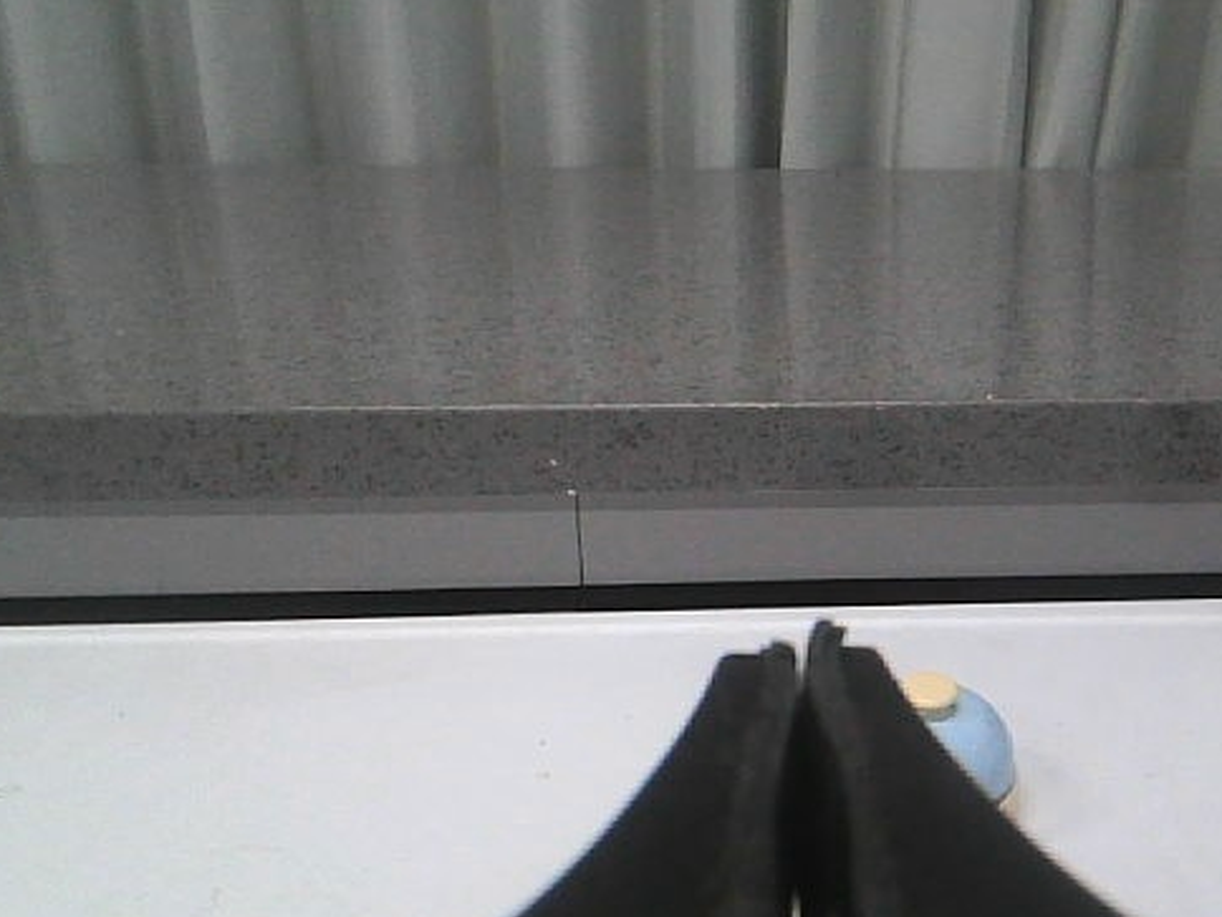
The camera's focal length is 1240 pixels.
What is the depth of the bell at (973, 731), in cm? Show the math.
Real size ~ 4.6 cm
Edges: (922, 672), (1016, 781)
Size in the image = sqrt((1016 - 922)**2 + (781 - 672)**2) = 144 px
Distance from the camera = focal length * real size / size in the image = 1240 * 4.6 / 144 = 39.6 cm
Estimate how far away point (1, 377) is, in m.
0.538
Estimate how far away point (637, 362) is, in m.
0.562
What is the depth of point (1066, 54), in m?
1.064
